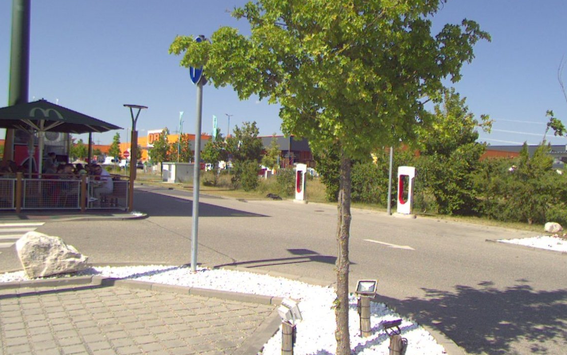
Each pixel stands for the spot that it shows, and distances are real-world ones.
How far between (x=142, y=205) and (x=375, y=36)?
14.2 metres

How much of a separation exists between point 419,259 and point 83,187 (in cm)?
1011

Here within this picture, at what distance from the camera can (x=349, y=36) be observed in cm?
320

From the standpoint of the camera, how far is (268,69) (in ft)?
12.6

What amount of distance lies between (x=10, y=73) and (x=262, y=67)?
2691 centimetres

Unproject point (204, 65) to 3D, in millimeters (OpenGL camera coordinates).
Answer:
(-582, 788, -3630)

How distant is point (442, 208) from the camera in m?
20.5

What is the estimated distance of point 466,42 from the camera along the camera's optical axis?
3962 millimetres

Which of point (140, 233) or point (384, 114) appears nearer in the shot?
point (384, 114)

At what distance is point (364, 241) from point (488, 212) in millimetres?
10604

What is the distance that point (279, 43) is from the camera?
10.2 ft

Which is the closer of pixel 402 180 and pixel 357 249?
pixel 357 249

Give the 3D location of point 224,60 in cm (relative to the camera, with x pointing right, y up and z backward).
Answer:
(-44, 82, -363)

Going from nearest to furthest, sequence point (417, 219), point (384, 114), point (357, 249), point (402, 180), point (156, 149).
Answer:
point (384, 114) → point (357, 249) → point (417, 219) → point (402, 180) → point (156, 149)

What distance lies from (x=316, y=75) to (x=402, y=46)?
3.99 ft

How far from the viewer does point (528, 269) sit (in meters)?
8.10

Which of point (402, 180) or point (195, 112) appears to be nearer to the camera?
point (195, 112)

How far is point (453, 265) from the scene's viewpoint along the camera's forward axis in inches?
320

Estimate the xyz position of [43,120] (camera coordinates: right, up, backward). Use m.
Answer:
(-7.63, 1.73, -15.53)

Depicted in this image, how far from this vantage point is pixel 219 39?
378 centimetres

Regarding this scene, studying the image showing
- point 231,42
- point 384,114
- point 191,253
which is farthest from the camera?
point 191,253

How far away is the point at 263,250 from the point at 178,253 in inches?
58.5

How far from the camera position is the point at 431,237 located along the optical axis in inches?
472
